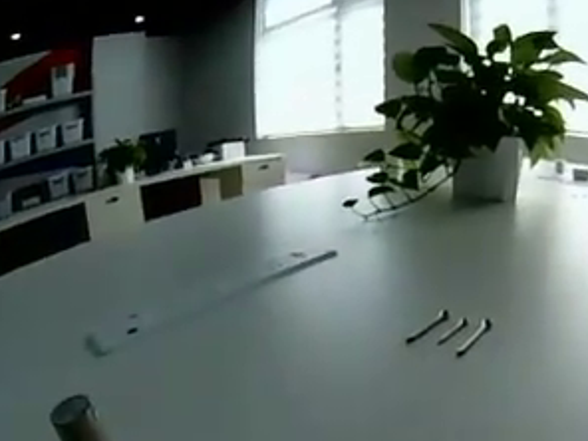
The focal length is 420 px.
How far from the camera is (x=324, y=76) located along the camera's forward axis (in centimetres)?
357.3

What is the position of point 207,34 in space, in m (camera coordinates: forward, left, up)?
(5.113, 1.275, 2.443)

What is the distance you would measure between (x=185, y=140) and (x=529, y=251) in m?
5.92

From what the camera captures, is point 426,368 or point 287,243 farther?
point 287,243

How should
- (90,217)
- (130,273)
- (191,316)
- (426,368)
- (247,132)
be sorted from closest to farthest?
(426,368) < (191,316) < (130,273) < (90,217) < (247,132)

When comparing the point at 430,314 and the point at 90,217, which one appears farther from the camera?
the point at 90,217

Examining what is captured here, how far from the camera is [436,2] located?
250.1 centimetres

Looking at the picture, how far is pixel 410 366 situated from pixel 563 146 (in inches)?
92.18

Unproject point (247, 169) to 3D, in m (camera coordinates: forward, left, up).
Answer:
(3.294, 0.377, 0.401)

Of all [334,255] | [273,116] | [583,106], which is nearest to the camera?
[334,255]

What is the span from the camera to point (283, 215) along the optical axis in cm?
77.3

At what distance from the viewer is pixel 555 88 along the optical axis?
61.5 cm

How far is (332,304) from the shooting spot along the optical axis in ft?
1.15

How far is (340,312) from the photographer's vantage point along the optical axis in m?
0.33

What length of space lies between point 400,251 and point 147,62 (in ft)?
18.44

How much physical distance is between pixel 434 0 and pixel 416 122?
2.36 m

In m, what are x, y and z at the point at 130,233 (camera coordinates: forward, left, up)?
(0.836, 0.347, -0.012)

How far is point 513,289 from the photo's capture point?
333 mm

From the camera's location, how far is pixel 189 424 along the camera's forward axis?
215 mm

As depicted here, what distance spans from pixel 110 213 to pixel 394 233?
8.251 ft

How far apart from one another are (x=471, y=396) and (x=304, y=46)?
394.3 centimetres

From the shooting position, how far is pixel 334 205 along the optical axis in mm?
803

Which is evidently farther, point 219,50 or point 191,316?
point 219,50
